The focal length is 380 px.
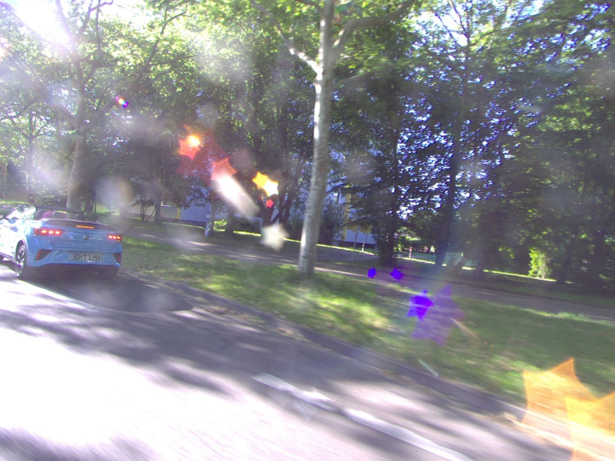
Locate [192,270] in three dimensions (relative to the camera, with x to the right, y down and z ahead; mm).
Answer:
(-3287, 1111, 10918)

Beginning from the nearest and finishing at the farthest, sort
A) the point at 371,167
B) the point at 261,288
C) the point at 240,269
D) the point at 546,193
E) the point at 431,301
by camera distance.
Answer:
the point at 261,288, the point at 431,301, the point at 240,269, the point at 546,193, the point at 371,167

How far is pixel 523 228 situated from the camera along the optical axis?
1406cm

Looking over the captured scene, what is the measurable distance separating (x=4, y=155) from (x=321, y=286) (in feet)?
186

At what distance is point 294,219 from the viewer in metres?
37.5

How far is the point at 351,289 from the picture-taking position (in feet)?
33.3

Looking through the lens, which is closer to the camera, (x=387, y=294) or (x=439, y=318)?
(x=439, y=318)

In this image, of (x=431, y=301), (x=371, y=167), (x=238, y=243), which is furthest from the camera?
(x=238, y=243)

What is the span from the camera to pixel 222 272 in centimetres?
1088

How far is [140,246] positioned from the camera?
15.0 metres

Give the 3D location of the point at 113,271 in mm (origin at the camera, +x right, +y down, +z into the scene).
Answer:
(-4074, 826, 8069)

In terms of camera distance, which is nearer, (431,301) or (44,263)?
(44,263)

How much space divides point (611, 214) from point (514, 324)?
16.0 metres

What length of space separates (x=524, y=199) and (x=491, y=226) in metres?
1.52

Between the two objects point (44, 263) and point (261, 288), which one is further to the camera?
point (261, 288)

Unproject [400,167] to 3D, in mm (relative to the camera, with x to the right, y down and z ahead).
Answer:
(4423, -2874, 17940)

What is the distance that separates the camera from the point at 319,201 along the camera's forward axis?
9930mm

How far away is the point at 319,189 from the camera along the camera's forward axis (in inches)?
387

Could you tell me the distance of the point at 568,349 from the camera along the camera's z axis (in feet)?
20.0

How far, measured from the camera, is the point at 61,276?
858cm

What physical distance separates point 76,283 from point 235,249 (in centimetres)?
1113

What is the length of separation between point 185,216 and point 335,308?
1649 inches

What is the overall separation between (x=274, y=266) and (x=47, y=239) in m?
6.99
